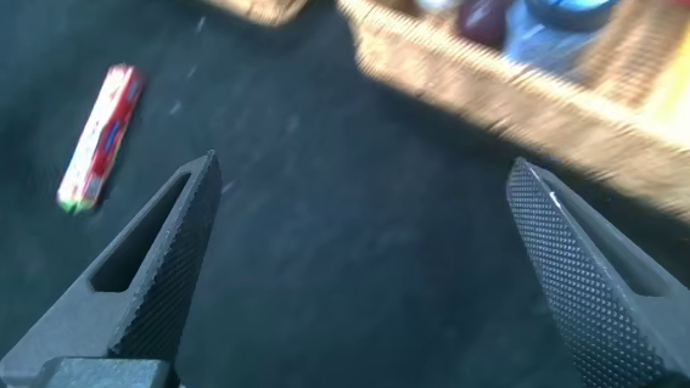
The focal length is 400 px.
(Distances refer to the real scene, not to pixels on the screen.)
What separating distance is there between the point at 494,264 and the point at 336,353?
0.369 ft

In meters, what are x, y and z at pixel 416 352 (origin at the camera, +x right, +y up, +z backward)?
(0.043, -0.095, -0.239)

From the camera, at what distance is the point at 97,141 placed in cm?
33.1

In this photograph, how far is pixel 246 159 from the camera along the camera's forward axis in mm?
313

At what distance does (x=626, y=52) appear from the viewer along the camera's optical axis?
0.265 m

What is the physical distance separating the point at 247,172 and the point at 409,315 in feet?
0.528

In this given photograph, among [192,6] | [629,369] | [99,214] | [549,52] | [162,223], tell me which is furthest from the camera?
[192,6]

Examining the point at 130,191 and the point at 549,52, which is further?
the point at 130,191

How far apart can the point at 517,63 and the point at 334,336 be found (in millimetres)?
204

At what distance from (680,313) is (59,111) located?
0.479 metres

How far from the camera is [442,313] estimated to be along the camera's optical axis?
0.242m

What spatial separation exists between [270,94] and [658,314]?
0.299 m

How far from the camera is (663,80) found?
25.4 cm

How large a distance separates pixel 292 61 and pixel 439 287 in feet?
0.713

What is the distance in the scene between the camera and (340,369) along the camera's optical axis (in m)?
0.246

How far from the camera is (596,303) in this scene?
0.276ft

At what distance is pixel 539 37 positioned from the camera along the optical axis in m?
0.210

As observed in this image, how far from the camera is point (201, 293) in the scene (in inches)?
11.20

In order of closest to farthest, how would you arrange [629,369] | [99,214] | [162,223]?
1. [629,369]
2. [162,223]
3. [99,214]

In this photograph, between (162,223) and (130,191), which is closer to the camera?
(162,223)

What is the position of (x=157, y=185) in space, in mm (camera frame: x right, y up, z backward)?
(-157, 7, -325)

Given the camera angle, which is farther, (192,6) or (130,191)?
(192,6)

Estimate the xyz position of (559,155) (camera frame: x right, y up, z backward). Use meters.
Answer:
(0.135, 0.025, -0.251)
